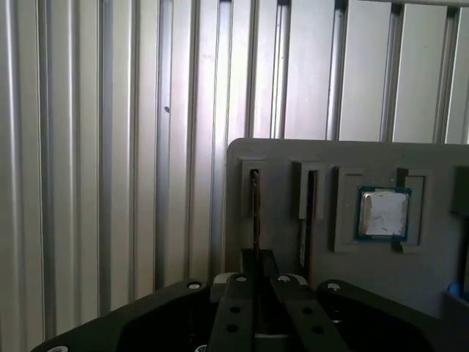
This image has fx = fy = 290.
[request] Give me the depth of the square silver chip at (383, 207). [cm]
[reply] ~18.8 cm
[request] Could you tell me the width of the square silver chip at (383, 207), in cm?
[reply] ~3.2 cm
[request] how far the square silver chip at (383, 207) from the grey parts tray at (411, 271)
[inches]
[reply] ~2.3 in
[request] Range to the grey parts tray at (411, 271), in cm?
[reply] ~20.5 cm
